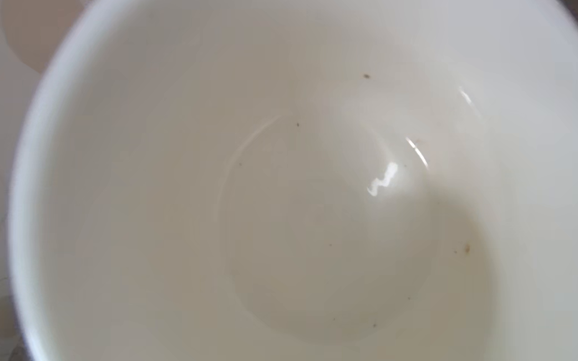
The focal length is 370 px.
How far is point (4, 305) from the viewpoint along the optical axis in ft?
1.798

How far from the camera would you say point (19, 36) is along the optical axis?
20.98 inches

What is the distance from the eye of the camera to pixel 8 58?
1.729 feet

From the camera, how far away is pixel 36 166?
0.062m

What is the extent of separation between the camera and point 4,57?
523 mm

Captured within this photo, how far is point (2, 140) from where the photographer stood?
20.88 inches
